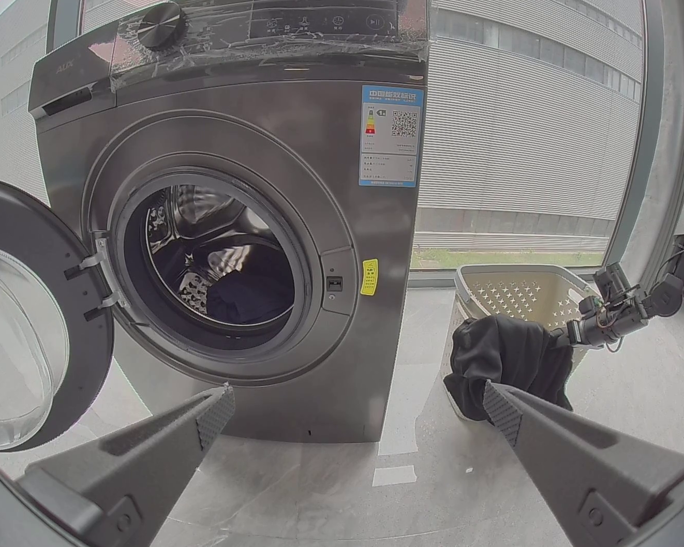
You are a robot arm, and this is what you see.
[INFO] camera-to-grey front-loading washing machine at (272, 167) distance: 0.296 m.
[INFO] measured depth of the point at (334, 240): 0.343 m.
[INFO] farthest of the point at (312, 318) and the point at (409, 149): The point at (312, 318).
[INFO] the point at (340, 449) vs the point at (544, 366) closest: The point at (544, 366).
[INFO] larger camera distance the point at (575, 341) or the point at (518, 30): The point at (518, 30).
